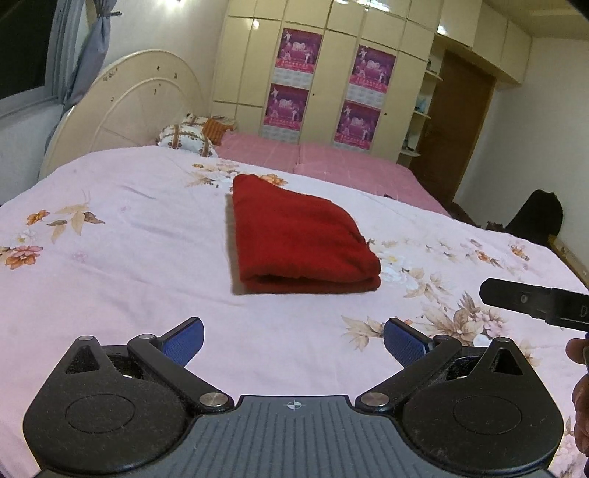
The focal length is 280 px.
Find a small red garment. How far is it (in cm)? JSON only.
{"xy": [297, 243], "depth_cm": 43.1}
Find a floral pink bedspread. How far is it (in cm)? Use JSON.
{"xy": [119, 248], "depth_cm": 41.3}
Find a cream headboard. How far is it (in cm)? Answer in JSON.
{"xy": [148, 90], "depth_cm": 132.4}
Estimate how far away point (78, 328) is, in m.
0.27
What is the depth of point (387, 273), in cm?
50.2
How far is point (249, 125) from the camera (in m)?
2.71
